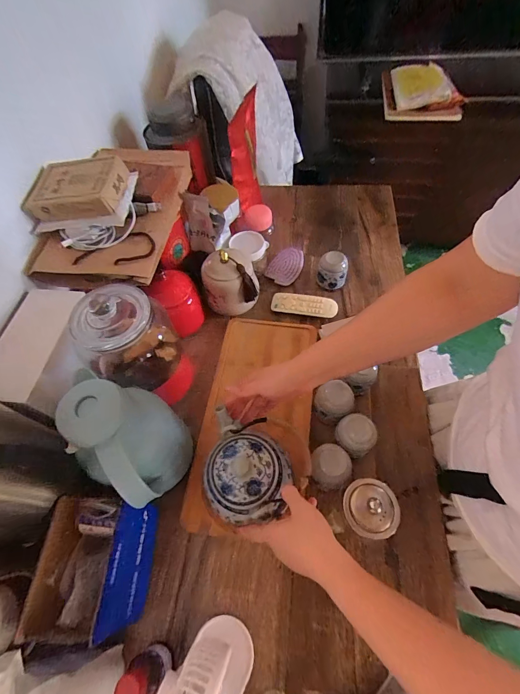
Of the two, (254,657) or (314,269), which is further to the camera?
(314,269)

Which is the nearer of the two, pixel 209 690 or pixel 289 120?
pixel 209 690

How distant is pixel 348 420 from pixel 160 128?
765 mm

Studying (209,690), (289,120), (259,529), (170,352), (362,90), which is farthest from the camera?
(362,90)

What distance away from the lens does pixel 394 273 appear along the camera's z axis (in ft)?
2.610

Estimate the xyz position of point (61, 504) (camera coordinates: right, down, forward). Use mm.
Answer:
(-253, 200, 406)

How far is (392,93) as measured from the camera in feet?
3.977

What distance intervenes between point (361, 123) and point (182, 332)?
137.4 cm

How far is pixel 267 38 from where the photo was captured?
1358 millimetres

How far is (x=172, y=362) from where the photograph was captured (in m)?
0.563

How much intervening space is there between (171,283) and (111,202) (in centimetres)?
17.4

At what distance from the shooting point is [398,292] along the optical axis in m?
0.391

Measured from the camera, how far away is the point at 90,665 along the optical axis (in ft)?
1.280

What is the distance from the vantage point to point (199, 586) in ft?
1.586

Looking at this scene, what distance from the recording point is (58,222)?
54.1cm

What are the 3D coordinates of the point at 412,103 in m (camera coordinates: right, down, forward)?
(0.571, -0.911, 1.195)

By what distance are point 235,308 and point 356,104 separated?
1.260 meters

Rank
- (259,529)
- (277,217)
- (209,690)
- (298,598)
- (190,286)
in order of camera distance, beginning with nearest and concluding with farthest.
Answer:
(209,690), (259,529), (298,598), (190,286), (277,217)

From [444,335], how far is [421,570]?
1.170 ft

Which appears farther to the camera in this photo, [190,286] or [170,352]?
[190,286]

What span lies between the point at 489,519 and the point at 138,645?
1.635 ft

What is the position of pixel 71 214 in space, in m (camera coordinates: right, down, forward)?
(-0.311, -0.219, 0.528)

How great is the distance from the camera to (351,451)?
51.8 cm
